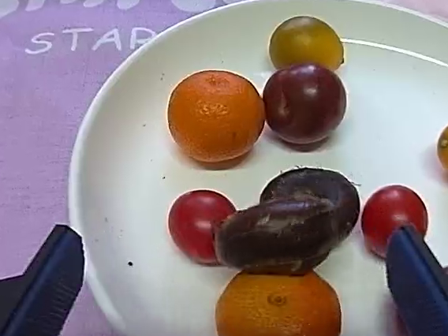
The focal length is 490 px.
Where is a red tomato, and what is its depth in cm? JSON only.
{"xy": [194, 218], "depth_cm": 18.6}
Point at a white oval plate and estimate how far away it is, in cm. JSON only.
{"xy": [413, 72], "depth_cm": 27.9}
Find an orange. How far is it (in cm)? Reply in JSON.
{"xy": [278, 325], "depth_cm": 14.6}
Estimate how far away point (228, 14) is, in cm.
28.1
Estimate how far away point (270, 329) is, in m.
0.145
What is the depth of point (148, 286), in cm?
18.0
